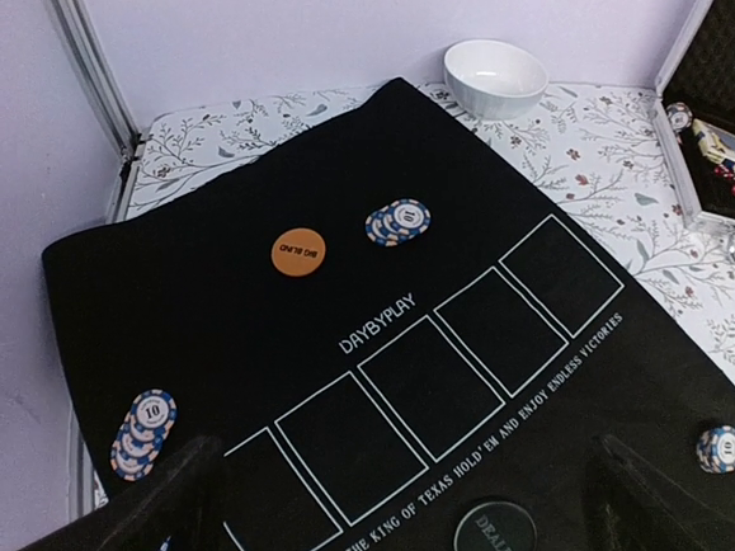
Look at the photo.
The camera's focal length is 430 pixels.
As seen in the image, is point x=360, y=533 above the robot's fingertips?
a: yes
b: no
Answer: b
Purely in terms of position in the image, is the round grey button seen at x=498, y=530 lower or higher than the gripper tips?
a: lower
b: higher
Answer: a
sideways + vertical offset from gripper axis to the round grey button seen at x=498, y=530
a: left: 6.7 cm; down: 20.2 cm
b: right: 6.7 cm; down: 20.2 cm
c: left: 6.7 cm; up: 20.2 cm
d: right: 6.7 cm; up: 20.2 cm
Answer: b
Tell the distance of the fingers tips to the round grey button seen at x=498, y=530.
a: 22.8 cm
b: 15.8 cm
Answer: a
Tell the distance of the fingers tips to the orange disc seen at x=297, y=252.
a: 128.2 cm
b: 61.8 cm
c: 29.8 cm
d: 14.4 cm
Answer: c
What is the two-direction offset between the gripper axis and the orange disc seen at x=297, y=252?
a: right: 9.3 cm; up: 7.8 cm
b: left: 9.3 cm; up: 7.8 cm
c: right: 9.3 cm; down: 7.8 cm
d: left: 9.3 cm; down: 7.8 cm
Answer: d
